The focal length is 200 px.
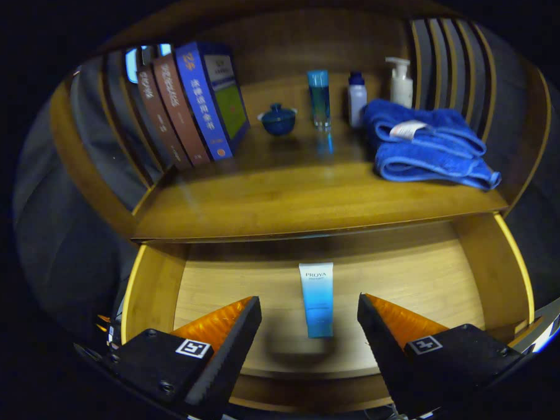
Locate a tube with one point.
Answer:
[316, 299]

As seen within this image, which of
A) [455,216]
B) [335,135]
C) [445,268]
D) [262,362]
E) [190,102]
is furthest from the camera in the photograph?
[335,135]

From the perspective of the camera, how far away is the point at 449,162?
0.166 meters

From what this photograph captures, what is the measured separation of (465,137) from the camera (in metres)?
0.159

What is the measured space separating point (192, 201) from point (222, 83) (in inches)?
10.02

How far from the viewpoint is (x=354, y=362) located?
17.1cm

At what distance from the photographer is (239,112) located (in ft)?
1.305

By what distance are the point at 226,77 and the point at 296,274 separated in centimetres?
43.2

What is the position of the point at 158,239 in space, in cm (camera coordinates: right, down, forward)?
(-16.2, 4.2, 23.0)

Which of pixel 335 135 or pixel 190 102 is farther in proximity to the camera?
pixel 335 135

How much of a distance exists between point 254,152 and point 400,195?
25.6cm

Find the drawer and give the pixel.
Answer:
[465, 276]

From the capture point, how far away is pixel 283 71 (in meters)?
0.345

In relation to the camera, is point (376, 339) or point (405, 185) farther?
point (405, 185)

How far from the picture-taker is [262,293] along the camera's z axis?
10.72 inches

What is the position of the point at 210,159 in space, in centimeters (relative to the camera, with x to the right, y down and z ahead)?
(-13.4, -10.8, 36.0)

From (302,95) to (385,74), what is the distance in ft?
0.663

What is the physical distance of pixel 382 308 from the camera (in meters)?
0.101

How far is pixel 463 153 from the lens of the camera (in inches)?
6.27
